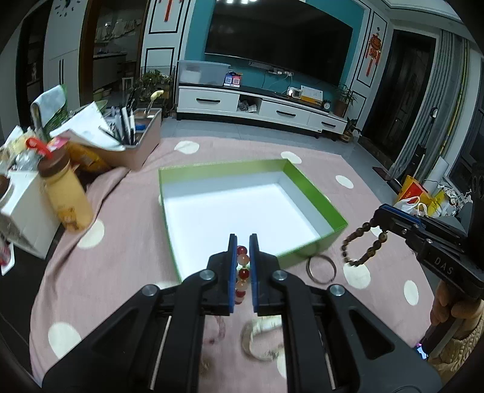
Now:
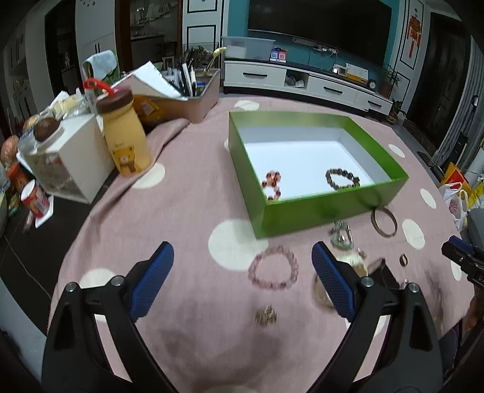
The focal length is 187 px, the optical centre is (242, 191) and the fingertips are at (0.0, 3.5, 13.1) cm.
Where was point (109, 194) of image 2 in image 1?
[58, 253]
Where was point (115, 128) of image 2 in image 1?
[56, 191]
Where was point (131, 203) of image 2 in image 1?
[77, 262]
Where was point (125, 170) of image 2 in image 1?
[69, 227]
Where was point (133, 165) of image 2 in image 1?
[76, 224]
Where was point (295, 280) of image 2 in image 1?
[223, 337]
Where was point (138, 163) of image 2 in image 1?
[80, 221]
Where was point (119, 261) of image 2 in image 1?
[75, 317]
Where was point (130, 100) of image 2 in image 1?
[66, 162]
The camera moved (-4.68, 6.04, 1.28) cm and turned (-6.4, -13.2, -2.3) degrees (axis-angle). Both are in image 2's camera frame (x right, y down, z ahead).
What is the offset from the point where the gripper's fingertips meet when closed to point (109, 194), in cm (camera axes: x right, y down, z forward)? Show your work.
Match in image 1: (58, 253)
Lens distortion: too large to triangulate
Depth by eye ≈ 22.9 cm
Right of the camera ≈ -20.1 cm
Down from the camera ≈ 0.4 cm
From the fingertips = (right, down, depth) - fingertips = (-20.1, 0.4, 22.9) - (0.0, 3.5, 13.1) = (-20.1, -3.1, 9.8) cm
If I closed now, would that point be between the fingertips? no
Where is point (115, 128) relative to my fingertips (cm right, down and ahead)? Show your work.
Match in image 1: (56, 191)
Lens distortion: too large to triangulate
Depth by eye ≈ 21.8 cm
Right of the camera ≈ -18.7 cm
Down from the camera ≈ -9.3 cm
From the fingertips = (right, down, depth) - fingertips = (-18.7, -9.3, 21.8) - (0.0, 3.5, 13.1) = (-18.7, -12.8, 8.7) cm
If I closed now, would that point be between the fingertips? no
